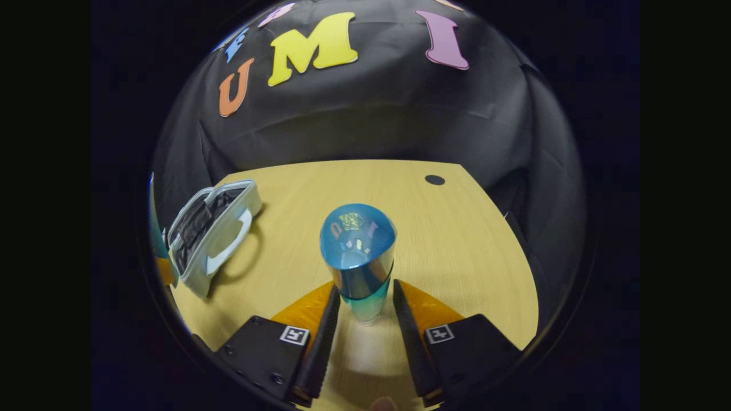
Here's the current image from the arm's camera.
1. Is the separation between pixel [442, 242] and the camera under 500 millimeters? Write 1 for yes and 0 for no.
1
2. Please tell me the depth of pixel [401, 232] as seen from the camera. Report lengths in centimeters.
27 centimeters
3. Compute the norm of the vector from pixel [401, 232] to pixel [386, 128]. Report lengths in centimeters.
38 centimeters
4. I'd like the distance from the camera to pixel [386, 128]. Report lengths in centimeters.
49 centimeters
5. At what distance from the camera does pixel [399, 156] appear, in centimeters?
55 centimeters
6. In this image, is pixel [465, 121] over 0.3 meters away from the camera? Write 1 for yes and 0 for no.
1
